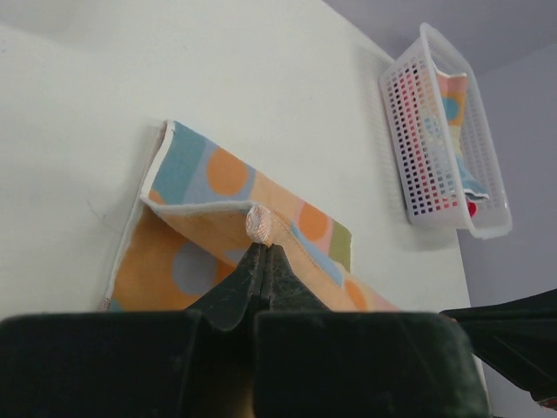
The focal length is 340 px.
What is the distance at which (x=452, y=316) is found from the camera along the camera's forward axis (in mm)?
262

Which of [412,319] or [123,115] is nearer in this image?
[412,319]

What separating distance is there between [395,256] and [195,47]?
0.391 m

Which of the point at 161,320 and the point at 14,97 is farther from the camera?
the point at 14,97

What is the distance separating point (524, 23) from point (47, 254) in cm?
80.9

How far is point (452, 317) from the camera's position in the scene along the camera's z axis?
262 millimetres

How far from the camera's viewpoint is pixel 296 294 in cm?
8.8

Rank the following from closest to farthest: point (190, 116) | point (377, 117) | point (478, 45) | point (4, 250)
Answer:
point (4, 250)
point (190, 116)
point (377, 117)
point (478, 45)

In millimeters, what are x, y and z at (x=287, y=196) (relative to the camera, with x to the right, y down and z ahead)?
(7, -18, 360)

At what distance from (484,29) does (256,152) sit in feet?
1.826

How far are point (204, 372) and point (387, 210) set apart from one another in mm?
519

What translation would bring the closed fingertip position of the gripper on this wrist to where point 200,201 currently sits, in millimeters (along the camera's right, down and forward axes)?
(-61, -26, 133)

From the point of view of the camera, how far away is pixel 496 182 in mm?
652

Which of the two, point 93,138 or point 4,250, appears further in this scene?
point 93,138

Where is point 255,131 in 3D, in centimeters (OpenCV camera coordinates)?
(-2.7, -8.7, 36.4)

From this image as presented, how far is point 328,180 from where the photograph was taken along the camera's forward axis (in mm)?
437

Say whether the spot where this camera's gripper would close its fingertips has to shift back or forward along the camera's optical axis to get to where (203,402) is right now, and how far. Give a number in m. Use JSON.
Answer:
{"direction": "back", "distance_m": 0.105}

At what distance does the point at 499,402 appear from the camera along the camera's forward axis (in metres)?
0.696

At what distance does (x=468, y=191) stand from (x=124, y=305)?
0.522 metres

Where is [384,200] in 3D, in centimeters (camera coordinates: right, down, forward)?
(16.1, -2.1, 52.9)

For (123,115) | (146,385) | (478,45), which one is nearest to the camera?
(146,385)

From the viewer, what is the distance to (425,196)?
1.756 feet

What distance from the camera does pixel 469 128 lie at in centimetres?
68.1

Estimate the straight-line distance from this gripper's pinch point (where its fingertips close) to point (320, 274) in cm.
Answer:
4.5

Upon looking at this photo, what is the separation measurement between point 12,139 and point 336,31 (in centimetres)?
48.6

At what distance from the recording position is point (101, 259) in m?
0.233

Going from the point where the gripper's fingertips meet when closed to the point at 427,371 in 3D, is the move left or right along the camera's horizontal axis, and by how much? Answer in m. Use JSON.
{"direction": "right", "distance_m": 0.019}
